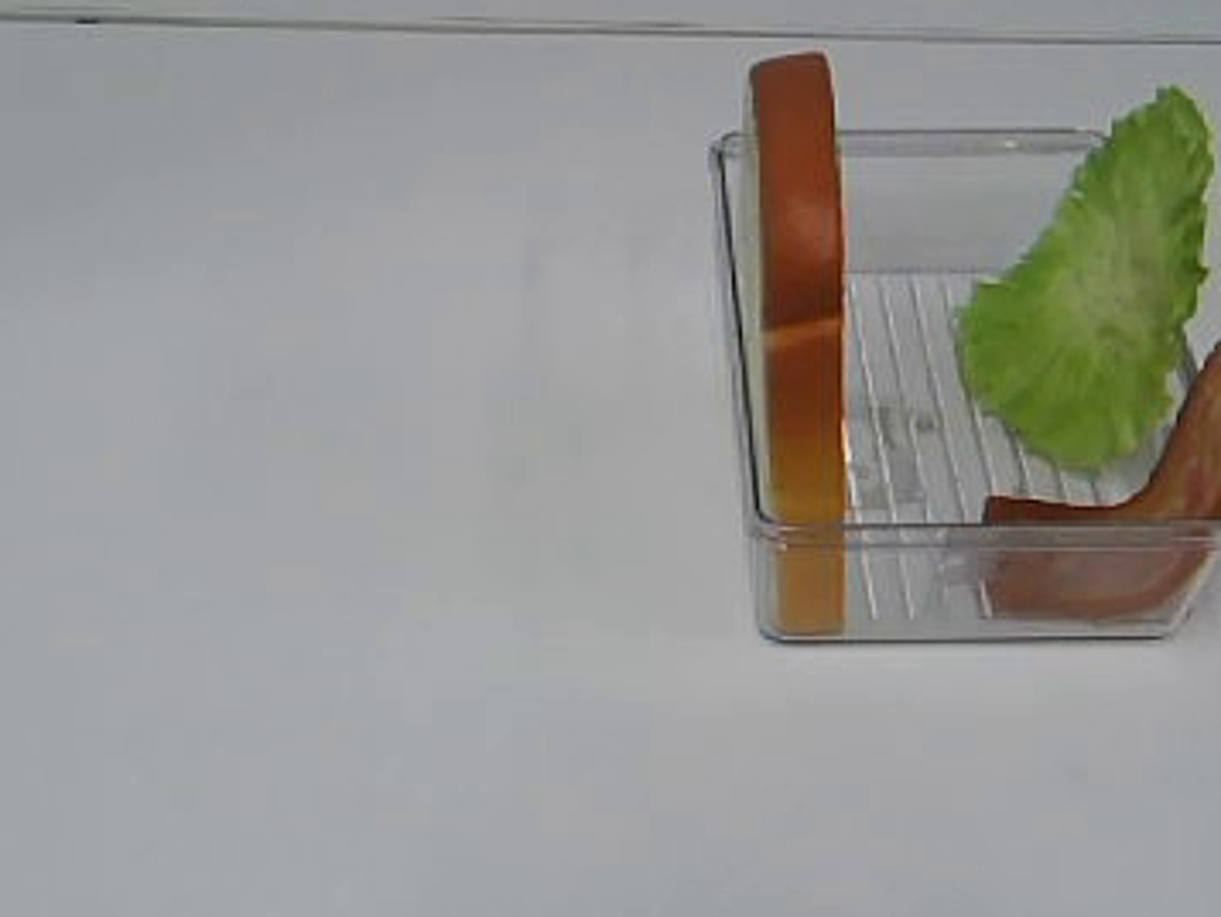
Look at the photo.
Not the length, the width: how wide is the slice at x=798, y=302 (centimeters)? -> 2.0 cm
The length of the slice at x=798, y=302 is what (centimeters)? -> 15.3 cm
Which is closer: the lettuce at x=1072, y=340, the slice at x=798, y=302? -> the slice
